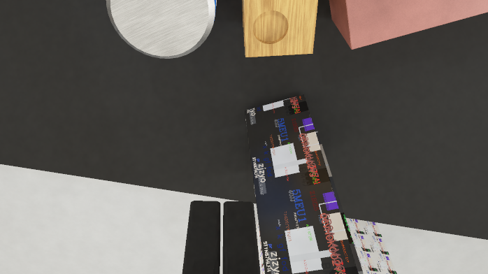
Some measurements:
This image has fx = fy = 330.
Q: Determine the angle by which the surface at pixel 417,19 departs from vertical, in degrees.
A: 90
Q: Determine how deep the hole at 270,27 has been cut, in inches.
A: 0.2
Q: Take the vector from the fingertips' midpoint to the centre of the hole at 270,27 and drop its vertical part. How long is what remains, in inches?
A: 1.4
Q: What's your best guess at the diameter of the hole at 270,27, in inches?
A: 1.1
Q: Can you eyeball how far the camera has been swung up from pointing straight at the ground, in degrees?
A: 41
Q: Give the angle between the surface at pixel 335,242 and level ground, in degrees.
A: 79
